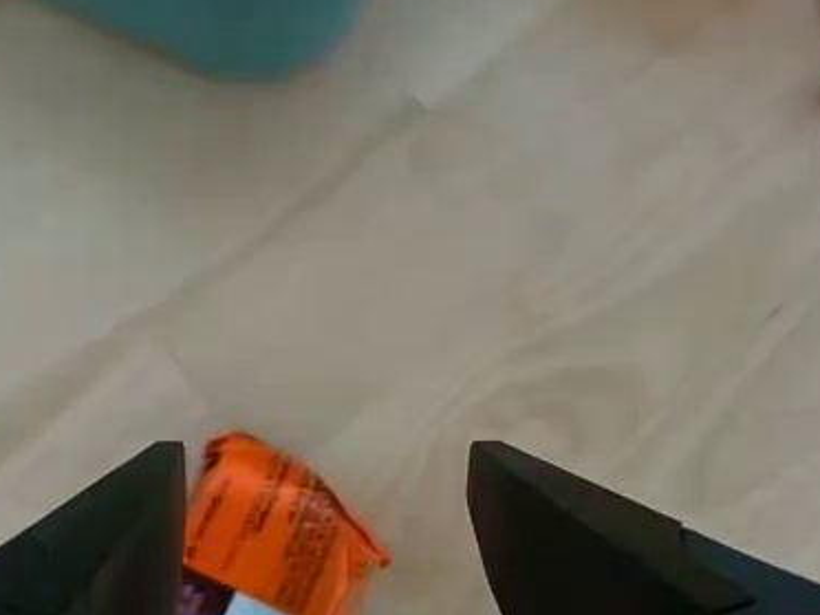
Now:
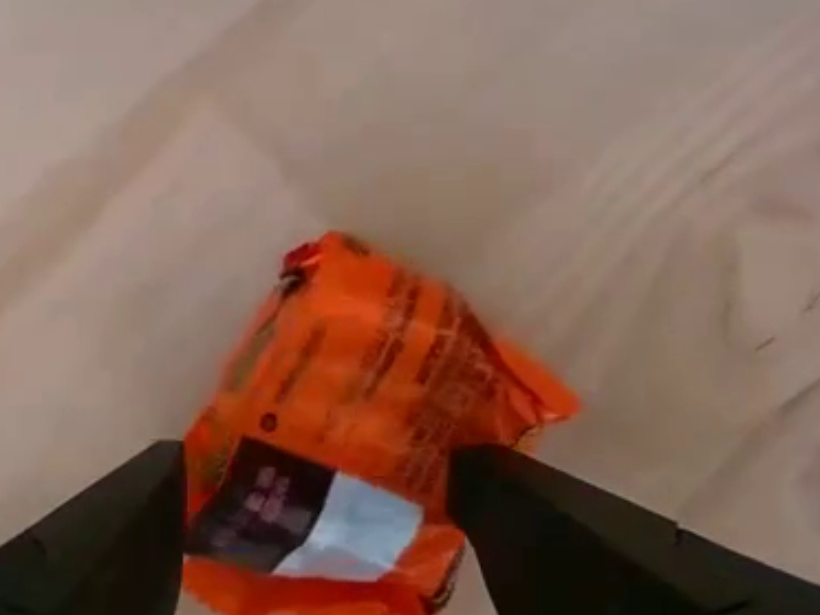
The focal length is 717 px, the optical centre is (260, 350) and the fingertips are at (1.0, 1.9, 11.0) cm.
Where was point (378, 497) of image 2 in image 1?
[266, 611]
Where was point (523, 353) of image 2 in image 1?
[353, 514]
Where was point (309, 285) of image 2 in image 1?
[219, 463]
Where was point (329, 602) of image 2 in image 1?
out of view
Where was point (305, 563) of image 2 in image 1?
out of view
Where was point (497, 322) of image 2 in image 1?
[337, 492]
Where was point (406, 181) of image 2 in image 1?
[277, 401]
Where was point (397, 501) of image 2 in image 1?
out of view
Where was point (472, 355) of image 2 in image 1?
[323, 513]
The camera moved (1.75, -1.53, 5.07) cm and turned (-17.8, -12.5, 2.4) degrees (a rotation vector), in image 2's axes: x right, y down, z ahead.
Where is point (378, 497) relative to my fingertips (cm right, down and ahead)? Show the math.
Match in image 1: (266, 611)
Lens distortion: small
Corrected for the turn = (266, 611) rotated by (17.8, 12.5, -2.4) degrees = (427, 377)
Disparity in y = 377 - 497 = -120 px
Pixels from centre = 377 - 350 = 27 px
Depth = (focal length × move down - pixels from centre × move ahead) / disparity = (717 × (-1.53) - 27 × 5.07) / (-120) = (-1097.01 - 136.89) / (-120) = -1233.9 / (-120) = 10.3 cm
Right of the camera = (x - centre x) × depth / focal length = (378 - 260) × 10.3 / 717 = 1.7 cm
Down from the camera = (y - centre y) × depth / focal length = (497 - 350) × 10.3 / 717 = 2.1 cm
Offset = (right, down, depth) - fingertips = (1.7, 2.1, 10.3) - (1.0, 1.9, 11.0) = (0.7, 0.2, -0.7) cm
Between the fingers? yes
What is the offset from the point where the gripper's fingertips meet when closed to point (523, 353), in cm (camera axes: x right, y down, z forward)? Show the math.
Match in image 1: (353, 514)
Lens distortion: small
Corrected for the turn = (353, 514) rotated by (17.8, 12.5, -2.4) degrees = (519, 283)
Disparity in y = 283 - 353 = -70 px
Pixels from centre = 283 - 350 = -67 px
Depth = (focal length × move down - pixels from centre × move ahead) / disparity = (717 × (-1.53) - (-67) × 5.07) / (-70) = (-1097.01 - (-339.69)) / (-70) = -757.32 / (-70) = 10.8 cm
Right of the camera = (x - centre x) × depth / focal length = (523 - 260) × 10.8 / 717 = 4.0 cm
Down from the camera = (y - centre y) × depth / focal length = (353 - 350) × 10.8 / 717 = 0.0 cm
Offset = (right, down, depth) - fingertips = (4.0, 0.0, 10.8) - (1.0, 1.9, 11.0) = (3.0, -1.9, -0.2) cm
Between the fingers? maybe
